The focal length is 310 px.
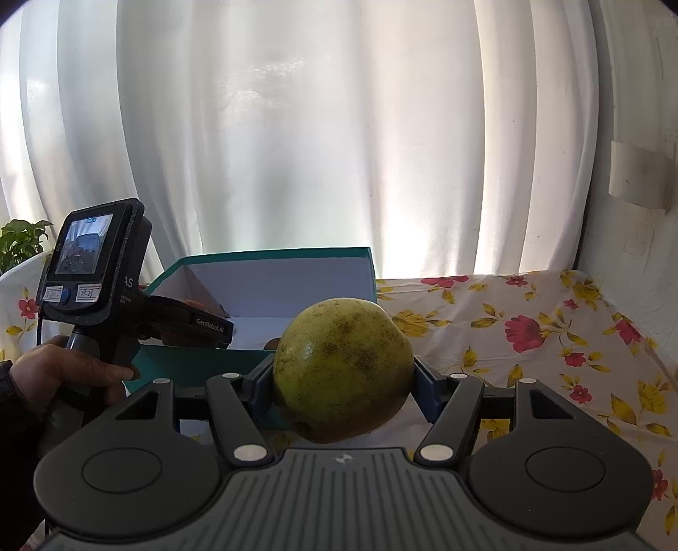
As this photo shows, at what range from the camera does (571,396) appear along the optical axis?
278 mm

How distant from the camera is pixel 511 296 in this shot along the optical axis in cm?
47.6

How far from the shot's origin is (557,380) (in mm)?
303

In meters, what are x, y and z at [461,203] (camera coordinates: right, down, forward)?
(0.190, -0.131, 0.474)

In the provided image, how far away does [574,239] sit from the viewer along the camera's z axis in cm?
48.2

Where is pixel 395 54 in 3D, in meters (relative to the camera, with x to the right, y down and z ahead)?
(0.074, -0.331, 0.363)

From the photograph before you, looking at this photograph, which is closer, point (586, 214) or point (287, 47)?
point (287, 47)

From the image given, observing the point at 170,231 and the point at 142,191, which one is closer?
the point at 142,191

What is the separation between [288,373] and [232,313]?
402 mm

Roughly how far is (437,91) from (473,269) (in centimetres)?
31.3

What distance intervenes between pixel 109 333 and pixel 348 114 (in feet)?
1.36

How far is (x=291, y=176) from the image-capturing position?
0.48m

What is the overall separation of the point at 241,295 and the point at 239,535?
44.5 cm

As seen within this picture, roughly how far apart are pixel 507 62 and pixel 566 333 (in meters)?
0.41

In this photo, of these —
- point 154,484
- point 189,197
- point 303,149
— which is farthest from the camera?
point 189,197

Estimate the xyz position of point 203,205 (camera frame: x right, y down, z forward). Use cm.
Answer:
(-23.7, -13.4, 48.8)

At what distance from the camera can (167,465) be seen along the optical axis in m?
0.05

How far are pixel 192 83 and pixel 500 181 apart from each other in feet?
1.69

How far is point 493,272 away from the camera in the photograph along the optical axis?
53.8cm

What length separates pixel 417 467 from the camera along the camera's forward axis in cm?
5.2

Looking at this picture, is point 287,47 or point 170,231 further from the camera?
point 170,231

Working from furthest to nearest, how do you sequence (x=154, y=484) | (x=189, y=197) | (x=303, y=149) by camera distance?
(x=189, y=197) > (x=303, y=149) > (x=154, y=484)

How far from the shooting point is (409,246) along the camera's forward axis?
1.737 ft
